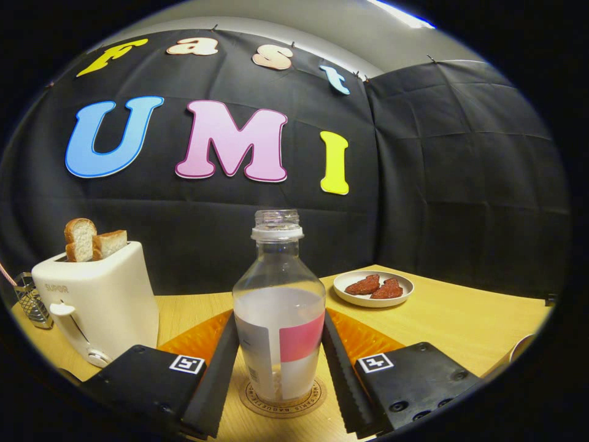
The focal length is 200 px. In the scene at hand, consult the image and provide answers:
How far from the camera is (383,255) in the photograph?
1014mm

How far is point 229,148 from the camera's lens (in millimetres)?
513

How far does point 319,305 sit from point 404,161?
1105 mm

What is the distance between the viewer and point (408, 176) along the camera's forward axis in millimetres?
926

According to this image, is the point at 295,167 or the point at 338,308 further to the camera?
the point at 295,167

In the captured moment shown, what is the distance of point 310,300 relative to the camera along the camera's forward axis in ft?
0.345

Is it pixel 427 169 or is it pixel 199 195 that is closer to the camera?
pixel 199 195

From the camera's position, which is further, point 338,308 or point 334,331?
point 338,308

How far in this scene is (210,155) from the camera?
19.00 inches

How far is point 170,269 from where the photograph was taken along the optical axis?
42.5 centimetres

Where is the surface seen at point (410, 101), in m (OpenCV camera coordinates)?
(0.726, -0.853, 0.866)

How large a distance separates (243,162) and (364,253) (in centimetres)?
73.3

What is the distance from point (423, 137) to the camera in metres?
0.840

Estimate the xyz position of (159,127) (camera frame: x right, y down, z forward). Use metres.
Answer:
(-0.350, -0.290, 0.389)

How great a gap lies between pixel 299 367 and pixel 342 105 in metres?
1.119

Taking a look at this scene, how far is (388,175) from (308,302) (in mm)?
1087

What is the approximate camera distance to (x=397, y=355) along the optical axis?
0.063 m

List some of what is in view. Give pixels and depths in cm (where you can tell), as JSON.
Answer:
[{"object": "cream toaster", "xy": [97, 301]}, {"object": "round coaster", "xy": [283, 400]}, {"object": "small white plate", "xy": [373, 288], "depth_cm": 44.4}, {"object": "bottle", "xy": [278, 313], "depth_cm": 9.8}, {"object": "wooden table", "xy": [456, 319]}]
